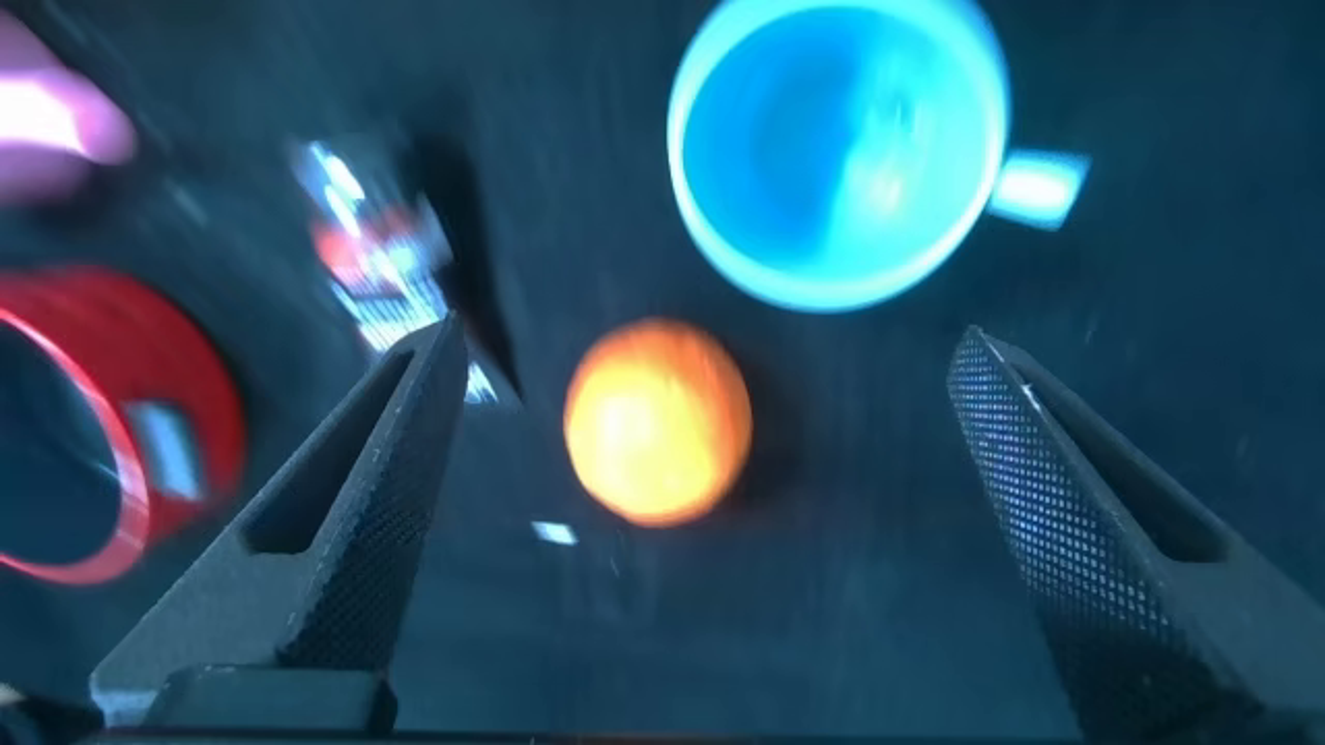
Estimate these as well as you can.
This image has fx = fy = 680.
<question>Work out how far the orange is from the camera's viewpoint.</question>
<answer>~23.2 centimetres</answer>
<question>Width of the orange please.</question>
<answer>~6.8 centimetres</answer>
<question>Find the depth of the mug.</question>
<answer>~24.6 centimetres</answer>
